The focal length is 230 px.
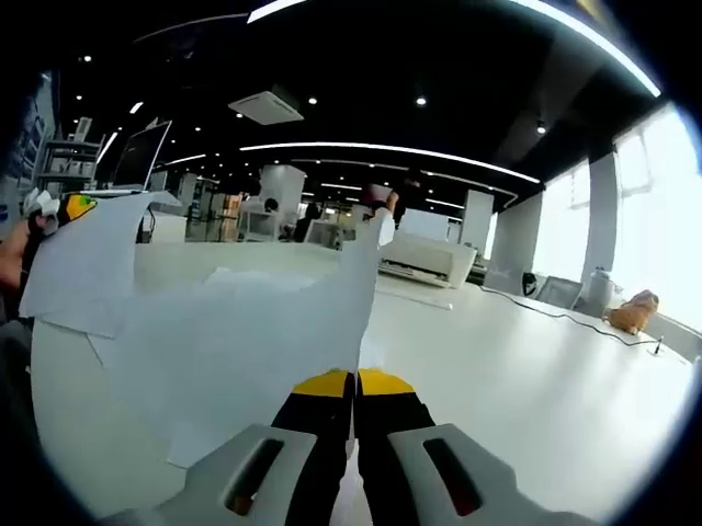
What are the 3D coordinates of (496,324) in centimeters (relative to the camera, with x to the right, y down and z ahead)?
(29.2, 11.9, 39.1)

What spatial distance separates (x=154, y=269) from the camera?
0.297 metres

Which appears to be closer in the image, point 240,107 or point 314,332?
point 314,332

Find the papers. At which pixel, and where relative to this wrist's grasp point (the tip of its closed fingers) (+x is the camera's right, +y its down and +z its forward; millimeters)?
(241, 329), offset (-123, 9, 82)

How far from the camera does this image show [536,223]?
3432 mm

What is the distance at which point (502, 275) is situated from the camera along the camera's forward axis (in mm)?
2505

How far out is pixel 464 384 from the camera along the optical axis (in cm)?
18.2

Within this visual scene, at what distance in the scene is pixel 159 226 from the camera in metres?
1.383

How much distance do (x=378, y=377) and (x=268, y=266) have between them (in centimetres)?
46.7

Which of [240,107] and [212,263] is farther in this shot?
[240,107]

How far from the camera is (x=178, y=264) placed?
0.361 m

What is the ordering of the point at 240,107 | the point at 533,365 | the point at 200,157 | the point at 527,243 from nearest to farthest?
the point at 533,365, the point at 240,107, the point at 527,243, the point at 200,157

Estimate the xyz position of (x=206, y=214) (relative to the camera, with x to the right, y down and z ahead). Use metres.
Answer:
(-3.244, -1.167, 4.356)

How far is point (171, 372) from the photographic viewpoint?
11.5 cm

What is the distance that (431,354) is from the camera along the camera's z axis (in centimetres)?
24.2

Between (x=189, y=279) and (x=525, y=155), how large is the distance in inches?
168.11

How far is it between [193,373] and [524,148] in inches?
161.44

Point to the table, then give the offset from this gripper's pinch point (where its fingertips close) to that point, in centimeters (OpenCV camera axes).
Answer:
(527, 373), offset (20.5, 7.7, 7.3)

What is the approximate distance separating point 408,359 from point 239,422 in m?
0.174
